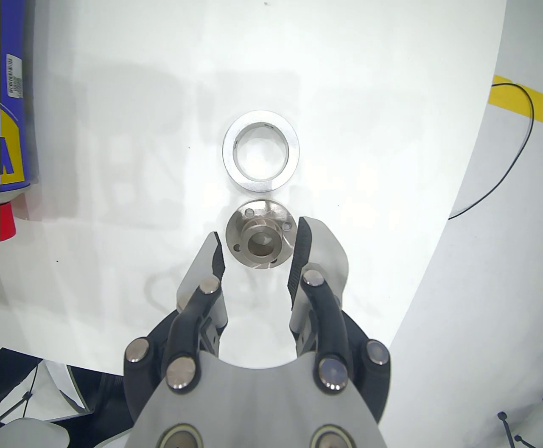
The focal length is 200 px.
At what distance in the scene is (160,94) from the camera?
5.49 inches

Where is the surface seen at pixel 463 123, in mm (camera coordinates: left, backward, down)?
(-149, -144, -82)

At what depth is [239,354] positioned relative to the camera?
0.706 feet

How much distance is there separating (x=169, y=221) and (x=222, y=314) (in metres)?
0.11

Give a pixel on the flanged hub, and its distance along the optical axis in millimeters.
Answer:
[260,240], 146 millimeters

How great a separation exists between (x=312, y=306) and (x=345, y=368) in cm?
2.1

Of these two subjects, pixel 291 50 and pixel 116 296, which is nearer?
pixel 291 50

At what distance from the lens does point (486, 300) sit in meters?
0.91

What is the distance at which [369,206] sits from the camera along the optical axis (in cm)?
16.7

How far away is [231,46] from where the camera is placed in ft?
0.42

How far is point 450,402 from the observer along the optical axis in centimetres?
104.8

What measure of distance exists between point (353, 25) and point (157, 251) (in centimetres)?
22.8

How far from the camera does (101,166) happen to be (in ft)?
0.51

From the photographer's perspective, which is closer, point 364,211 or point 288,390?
point 288,390

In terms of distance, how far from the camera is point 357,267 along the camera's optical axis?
185 millimetres

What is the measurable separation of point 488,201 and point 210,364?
47.10 inches

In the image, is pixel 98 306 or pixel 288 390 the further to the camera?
pixel 98 306

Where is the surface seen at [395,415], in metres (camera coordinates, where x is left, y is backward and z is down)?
(-0.667, -1.042, 0.975)
